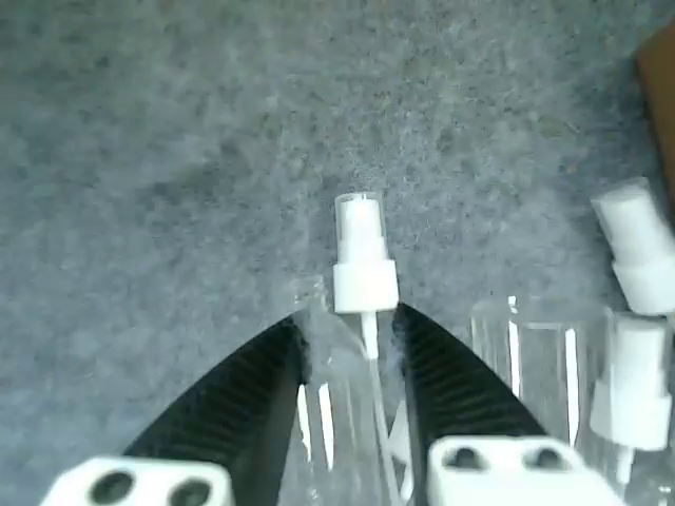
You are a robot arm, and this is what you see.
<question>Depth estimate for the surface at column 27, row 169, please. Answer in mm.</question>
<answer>191</answer>
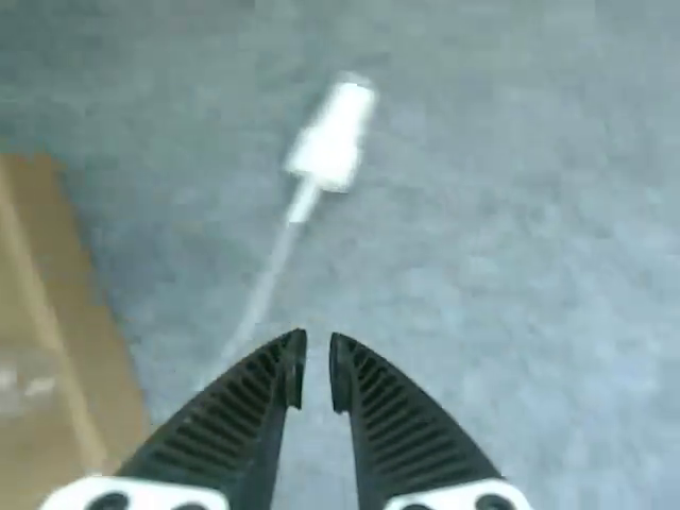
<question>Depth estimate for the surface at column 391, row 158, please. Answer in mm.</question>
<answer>192</answer>
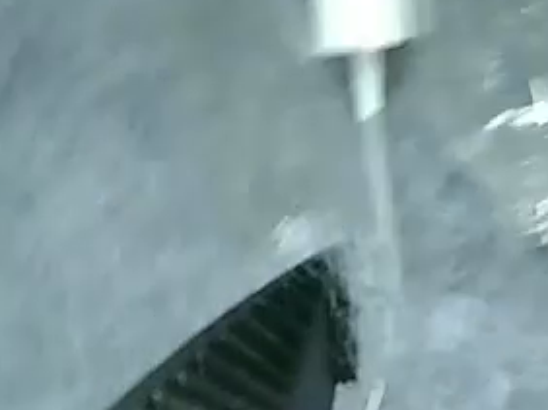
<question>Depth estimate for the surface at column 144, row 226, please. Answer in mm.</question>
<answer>257</answer>
